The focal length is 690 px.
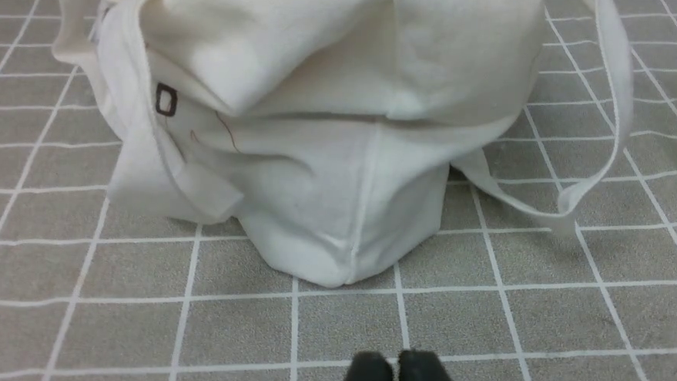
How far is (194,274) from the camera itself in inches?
12.87

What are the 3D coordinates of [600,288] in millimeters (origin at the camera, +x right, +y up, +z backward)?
(124, -47, -322)

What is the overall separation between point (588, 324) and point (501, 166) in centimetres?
11.9

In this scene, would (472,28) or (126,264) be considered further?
(126,264)

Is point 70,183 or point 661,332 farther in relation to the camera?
point 70,183

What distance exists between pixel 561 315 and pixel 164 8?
21.1 cm

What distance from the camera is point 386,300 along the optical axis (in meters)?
0.32

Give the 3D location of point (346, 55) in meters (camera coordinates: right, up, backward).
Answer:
(0.003, 0.043, -0.224)

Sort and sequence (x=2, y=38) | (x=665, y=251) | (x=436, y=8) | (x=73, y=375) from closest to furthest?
(x=436, y=8) < (x=73, y=375) < (x=665, y=251) < (x=2, y=38)

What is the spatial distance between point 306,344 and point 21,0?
0.38 meters

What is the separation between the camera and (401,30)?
215mm

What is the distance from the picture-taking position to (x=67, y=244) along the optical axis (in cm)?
34.1

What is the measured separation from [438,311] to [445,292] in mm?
13

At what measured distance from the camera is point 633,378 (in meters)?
0.28

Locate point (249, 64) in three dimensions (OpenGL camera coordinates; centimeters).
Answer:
(-2.6, 3.7, -21.1)

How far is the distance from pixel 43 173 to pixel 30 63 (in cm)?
12.0

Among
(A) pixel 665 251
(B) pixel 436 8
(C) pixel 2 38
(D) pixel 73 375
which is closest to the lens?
(B) pixel 436 8

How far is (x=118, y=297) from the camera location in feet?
1.04

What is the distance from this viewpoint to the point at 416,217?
30.9cm

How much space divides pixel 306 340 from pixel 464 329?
0.07 m

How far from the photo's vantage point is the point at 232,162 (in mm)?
272

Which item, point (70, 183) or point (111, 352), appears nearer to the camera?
point (111, 352)

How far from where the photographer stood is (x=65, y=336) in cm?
29.8
